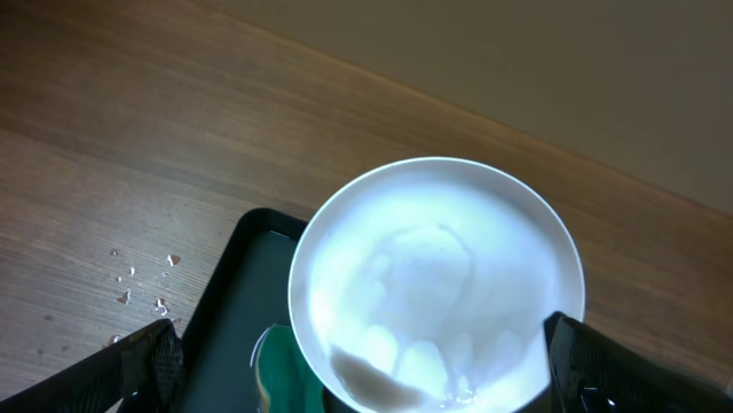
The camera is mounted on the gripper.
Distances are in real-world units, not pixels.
Between the spot at (465, 72) and the spot at (241, 163), the distance is 31.1 centimetres.
In this photo, of the spot at (300, 364) and the spot at (241, 163), the more distant one is the spot at (241, 163).
Between the spot at (55, 226) and the spot at (85, 70), the nearer to the camera turns out to be the spot at (55, 226).
The spot at (202, 282) and the spot at (168, 257) sit about 4.3 centimetres from each other.
The range from the camera to the spot at (202, 282) is 36.2 centimetres.
In camera coordinates, the spot at (465, 72) has a depth of 49.1 centimetres.
Measured from the camera, the spot at (168, 257) is 36.6 centimetres away.
